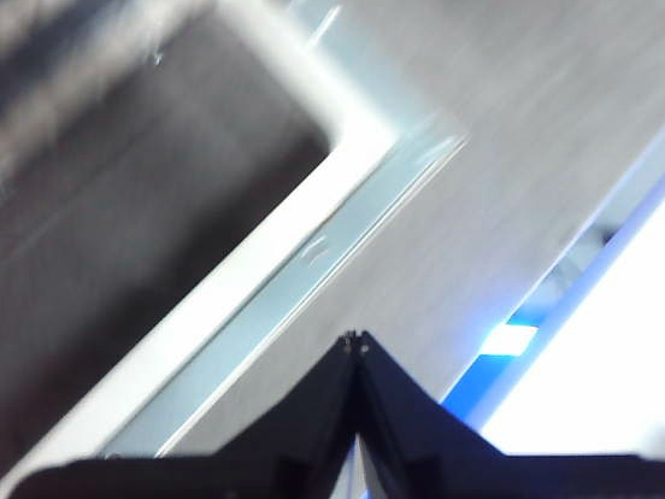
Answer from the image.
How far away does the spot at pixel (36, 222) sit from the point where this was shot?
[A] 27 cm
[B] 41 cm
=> A
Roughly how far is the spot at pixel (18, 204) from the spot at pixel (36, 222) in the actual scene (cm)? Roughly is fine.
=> 1 cm
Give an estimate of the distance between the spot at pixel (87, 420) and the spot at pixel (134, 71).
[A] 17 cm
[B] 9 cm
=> A
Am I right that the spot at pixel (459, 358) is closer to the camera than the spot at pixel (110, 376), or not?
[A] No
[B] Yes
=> A
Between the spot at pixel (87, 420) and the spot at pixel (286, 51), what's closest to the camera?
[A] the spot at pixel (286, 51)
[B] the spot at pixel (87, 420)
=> B
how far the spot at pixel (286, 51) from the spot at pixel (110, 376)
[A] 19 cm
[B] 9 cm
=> A
